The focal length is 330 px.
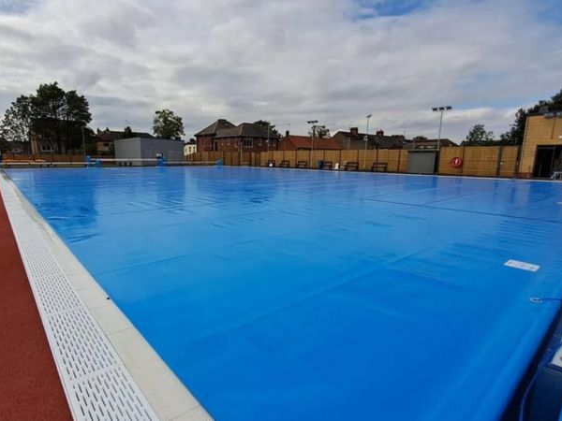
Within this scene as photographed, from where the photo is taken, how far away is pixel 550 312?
3.28m

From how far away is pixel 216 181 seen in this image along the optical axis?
675 inches

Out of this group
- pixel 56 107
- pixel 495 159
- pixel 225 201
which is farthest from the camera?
pixel 56 107

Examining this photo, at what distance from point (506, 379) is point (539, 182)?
20.4 metres

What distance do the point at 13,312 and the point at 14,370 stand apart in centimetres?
102

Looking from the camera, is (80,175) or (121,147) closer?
(80,175)

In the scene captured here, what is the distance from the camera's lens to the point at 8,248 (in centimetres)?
459

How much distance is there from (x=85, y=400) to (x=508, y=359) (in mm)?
2785

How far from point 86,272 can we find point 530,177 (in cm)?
2507

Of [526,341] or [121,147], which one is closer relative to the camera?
[526,341]

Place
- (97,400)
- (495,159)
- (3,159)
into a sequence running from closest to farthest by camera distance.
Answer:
(97,400)
(495,159)
(3,159)

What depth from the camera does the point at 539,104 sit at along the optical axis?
4455 cm

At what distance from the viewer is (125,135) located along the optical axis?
66.8 meters

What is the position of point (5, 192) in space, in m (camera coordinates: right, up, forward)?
(-9.62, 0.65, 10.81)

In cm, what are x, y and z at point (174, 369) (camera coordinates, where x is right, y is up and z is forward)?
(-71, -105, 216)

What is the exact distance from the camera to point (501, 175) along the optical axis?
2304 centimetres

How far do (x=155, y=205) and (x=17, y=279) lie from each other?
5439mm

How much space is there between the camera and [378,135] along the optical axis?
72.7m

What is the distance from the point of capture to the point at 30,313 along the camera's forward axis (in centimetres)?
278

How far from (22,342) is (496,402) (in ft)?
10.5

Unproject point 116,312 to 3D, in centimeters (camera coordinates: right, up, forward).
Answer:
(-146, -91, 284)

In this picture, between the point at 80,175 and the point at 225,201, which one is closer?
the point at 225,201

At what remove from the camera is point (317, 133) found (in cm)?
7997
